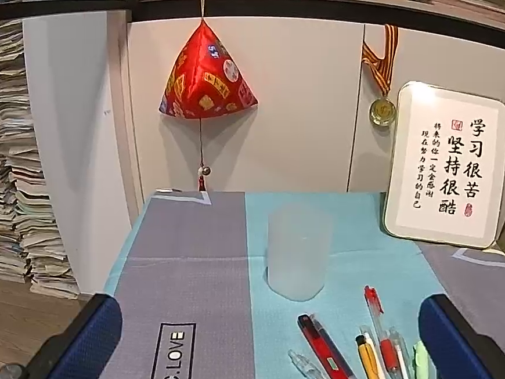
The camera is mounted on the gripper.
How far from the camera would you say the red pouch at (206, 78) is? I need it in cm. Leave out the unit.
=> 61.5
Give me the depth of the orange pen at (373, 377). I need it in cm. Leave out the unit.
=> 30.2
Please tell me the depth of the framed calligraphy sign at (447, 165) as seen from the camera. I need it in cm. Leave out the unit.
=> 50.4
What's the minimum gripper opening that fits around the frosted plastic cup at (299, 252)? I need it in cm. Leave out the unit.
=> 7.2
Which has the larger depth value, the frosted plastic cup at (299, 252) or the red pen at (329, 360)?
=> frosted plastic cup
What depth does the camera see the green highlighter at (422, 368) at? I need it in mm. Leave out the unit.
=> 304
